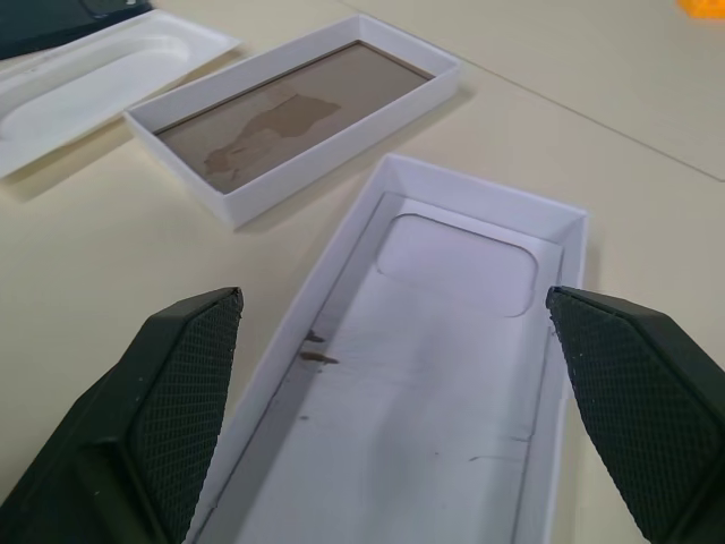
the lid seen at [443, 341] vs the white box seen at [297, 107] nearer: the lid
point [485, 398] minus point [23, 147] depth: -8 centimetres
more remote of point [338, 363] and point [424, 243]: point [424, 243]
